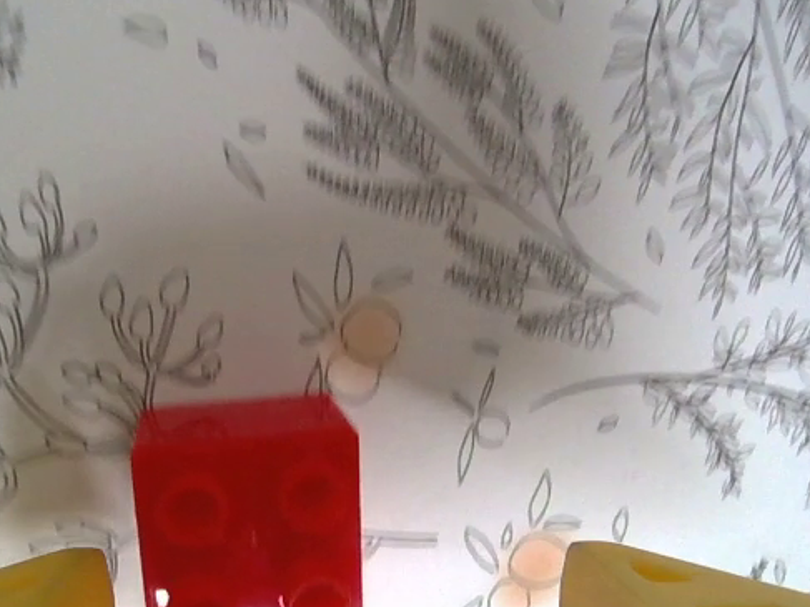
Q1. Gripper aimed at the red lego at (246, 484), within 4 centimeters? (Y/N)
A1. Y

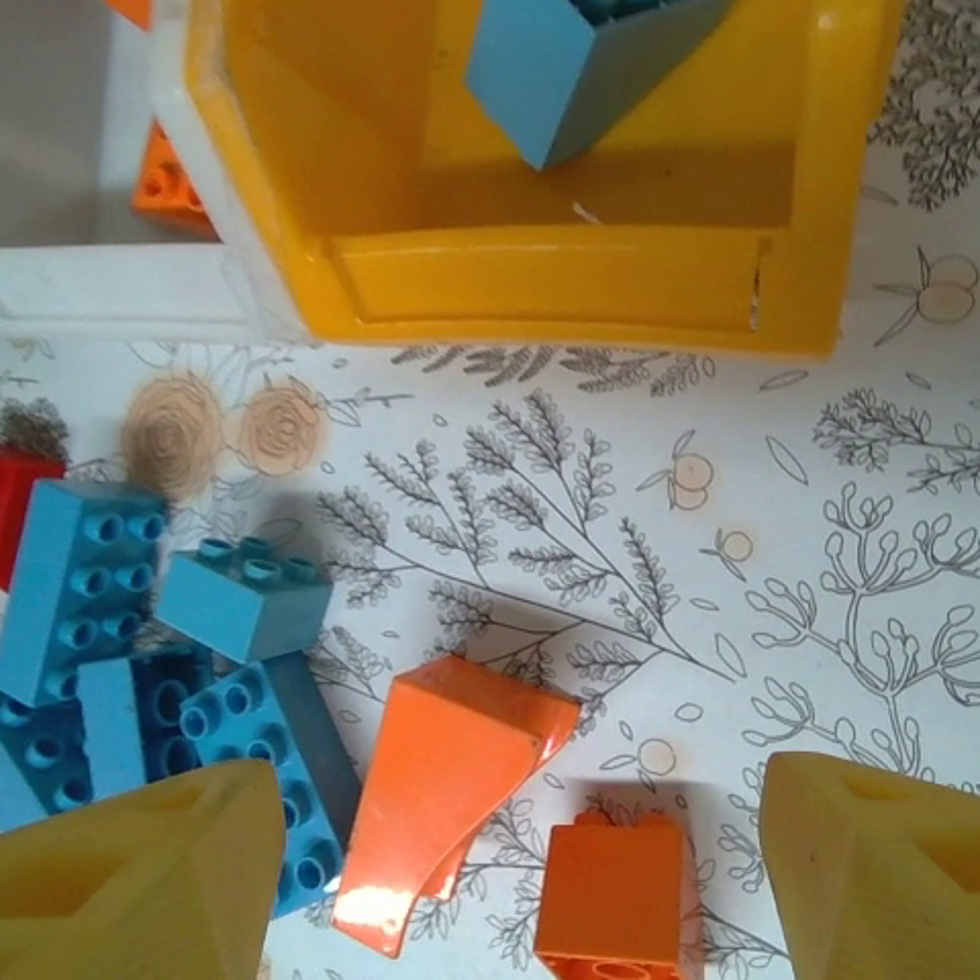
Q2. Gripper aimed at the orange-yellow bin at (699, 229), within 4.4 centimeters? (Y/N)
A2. N

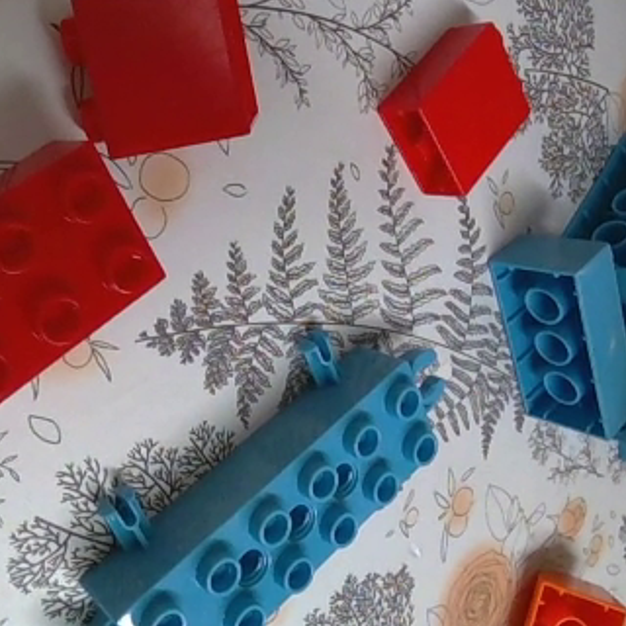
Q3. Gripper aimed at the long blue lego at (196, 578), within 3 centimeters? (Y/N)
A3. N

